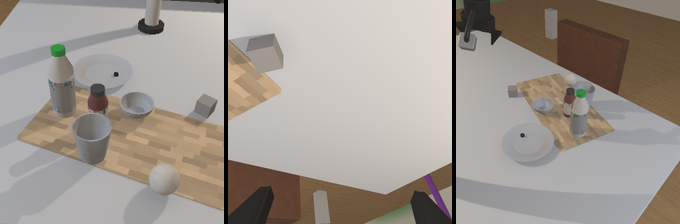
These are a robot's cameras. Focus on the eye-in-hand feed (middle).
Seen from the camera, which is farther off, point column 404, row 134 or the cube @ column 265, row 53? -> point column 404, row 134
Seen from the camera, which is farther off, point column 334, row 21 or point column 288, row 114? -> point column 288, row 114
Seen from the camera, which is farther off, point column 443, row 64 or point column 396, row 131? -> point column 396, row 131
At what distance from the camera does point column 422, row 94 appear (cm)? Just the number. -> 44.3
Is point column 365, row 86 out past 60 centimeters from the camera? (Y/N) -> N
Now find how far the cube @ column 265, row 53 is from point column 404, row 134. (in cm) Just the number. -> 42.5
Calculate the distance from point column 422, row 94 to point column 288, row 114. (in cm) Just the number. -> 29.9
